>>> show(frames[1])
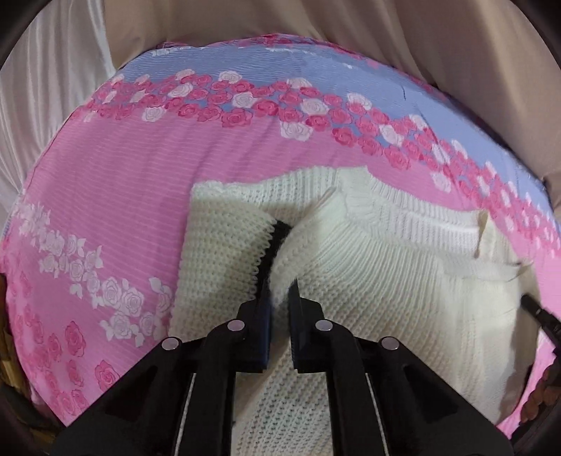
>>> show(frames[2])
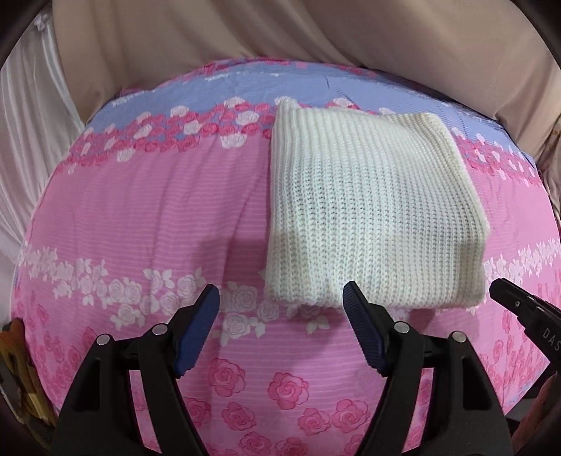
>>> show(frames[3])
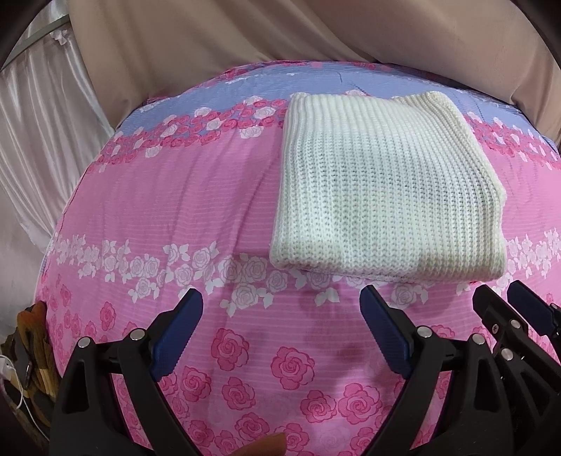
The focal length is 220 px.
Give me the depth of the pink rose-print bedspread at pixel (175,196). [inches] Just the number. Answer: 10.3
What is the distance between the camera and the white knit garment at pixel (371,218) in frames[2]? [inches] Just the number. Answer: 6.4
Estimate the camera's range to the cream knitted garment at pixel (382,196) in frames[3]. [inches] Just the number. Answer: 6.1
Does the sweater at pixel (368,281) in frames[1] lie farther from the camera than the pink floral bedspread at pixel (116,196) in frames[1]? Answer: No.
